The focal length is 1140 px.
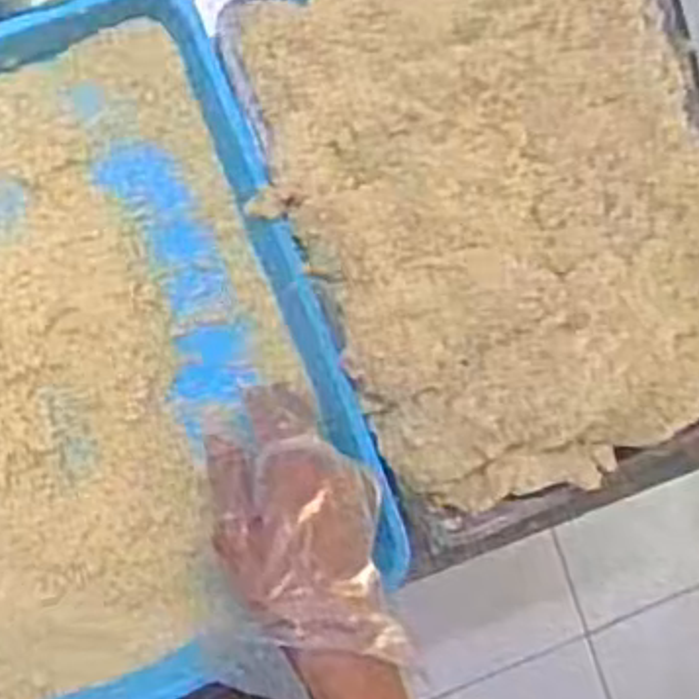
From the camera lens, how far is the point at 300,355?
28.68 inches

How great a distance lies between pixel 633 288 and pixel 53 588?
15.59 inches

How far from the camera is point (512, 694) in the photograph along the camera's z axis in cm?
174.2

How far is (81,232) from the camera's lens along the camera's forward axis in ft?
2.29

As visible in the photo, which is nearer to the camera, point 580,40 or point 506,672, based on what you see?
point 580,40

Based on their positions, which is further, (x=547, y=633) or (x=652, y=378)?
(x=547, y=633)

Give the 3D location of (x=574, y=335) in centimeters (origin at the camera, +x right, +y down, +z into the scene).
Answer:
(12.9, -0.7, 68.0)

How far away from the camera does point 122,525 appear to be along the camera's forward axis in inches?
27.48

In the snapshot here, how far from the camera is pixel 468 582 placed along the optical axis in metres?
1.69

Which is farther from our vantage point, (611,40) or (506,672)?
(506,672)

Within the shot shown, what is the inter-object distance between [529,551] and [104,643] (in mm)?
1063

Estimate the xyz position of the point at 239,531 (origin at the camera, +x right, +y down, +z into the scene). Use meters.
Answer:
(-0.056, 0.093, 0.577)

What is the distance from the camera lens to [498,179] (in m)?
0.68

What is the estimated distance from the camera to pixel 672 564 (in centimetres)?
167.8

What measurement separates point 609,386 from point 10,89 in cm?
40.2

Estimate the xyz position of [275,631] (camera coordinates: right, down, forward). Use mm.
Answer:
(-36, 138, 550)

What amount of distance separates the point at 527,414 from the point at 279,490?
0.17 m

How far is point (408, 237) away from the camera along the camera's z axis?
67.3 centimetres

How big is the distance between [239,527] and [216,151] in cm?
26.0

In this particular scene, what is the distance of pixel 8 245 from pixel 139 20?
160mm

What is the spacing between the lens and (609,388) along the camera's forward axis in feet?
2.25
